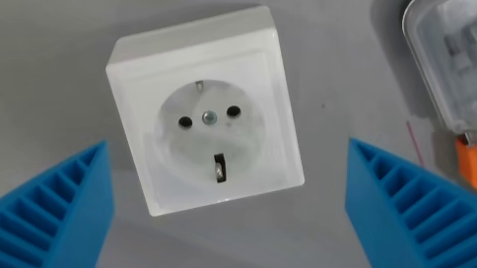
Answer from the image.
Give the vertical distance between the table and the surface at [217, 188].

50 mm

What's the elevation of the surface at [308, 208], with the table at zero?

0 mm

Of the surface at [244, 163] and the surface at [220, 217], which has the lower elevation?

the surface at [220, 217]

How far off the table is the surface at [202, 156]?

37 mm

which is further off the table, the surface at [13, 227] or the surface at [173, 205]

the surface at [13, 227]

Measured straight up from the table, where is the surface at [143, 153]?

49 mm

